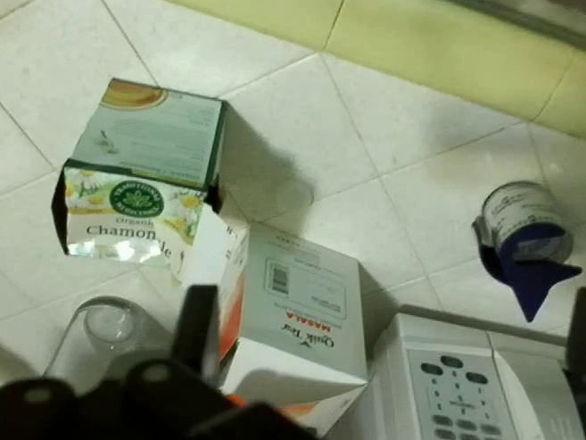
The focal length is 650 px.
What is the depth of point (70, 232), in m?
0.383
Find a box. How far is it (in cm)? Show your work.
Position in the image: (135, 190)
Opposite edges: (66, 161), (215, 191)
Apparent size = √((215 − 66)² + (191 − 161)²) = 152 px
Physical size ≈ 8.3 cm
Distance from the camera = focal length × physical size / apparent size = 650 × 8.3 / 152 = 35.5 cm
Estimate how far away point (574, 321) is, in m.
0.158
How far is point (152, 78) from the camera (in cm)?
44.0
